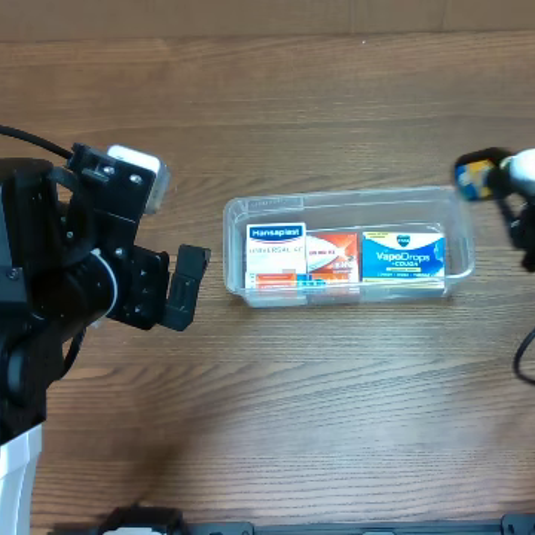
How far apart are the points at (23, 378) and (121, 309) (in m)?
0.168
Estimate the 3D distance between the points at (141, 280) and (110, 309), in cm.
3.1
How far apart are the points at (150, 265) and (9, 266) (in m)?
0.126
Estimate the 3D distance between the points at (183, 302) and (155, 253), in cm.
5.1
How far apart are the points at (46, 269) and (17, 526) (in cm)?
15.9
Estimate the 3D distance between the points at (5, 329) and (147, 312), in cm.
16.5
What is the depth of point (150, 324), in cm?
52.0
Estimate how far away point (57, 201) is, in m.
0.421
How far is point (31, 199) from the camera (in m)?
0.400
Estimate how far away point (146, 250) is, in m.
0.501
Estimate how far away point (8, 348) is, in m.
0.353
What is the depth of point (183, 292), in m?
0.528
